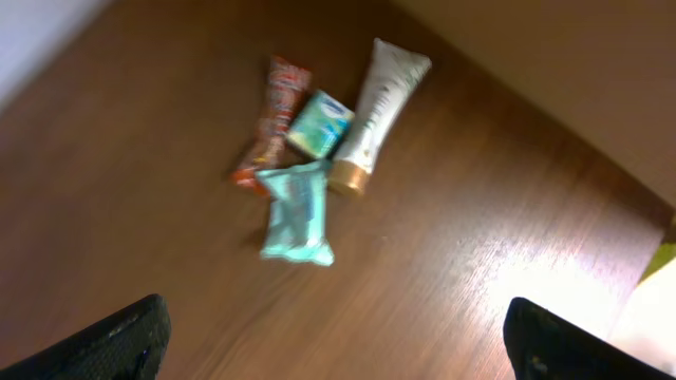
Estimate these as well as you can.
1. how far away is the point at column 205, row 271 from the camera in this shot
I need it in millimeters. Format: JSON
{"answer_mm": 416}
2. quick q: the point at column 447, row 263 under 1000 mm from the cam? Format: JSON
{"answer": true}
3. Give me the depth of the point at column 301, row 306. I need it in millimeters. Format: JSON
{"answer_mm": 418}
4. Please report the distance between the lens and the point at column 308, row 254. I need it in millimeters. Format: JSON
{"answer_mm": 388}
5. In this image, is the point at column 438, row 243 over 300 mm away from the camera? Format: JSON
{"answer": true}
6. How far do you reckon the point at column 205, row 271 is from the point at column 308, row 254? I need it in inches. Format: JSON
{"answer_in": 5.3}
